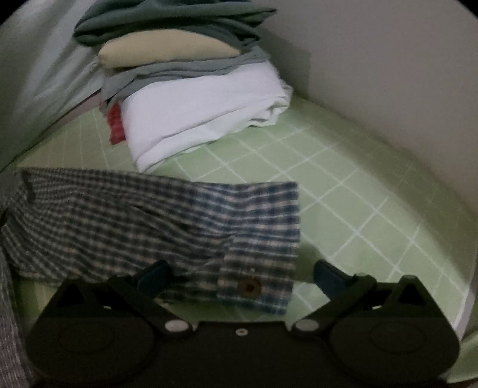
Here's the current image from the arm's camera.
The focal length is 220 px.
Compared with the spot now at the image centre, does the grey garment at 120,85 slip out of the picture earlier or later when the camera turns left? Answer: later
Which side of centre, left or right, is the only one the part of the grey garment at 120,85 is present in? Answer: left
